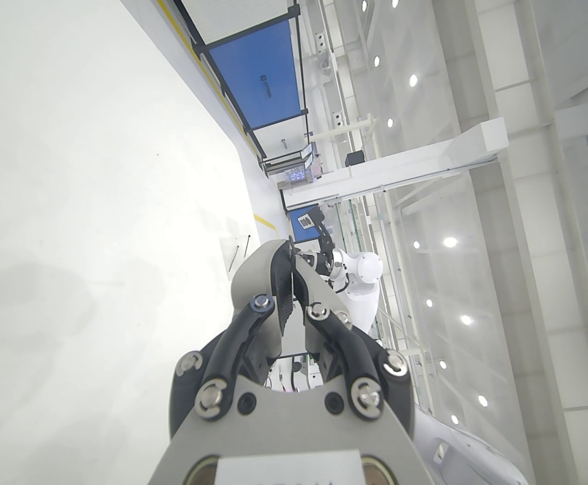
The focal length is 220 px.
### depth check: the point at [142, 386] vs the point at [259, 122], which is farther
The point at [259, 122].

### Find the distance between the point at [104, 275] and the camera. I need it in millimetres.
193 mm.

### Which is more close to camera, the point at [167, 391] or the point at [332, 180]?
The point at [167, 391].

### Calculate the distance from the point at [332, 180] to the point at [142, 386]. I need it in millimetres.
4114 mm.

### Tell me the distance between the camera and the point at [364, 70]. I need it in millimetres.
4648 mm.

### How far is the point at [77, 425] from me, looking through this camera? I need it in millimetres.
146 mm.

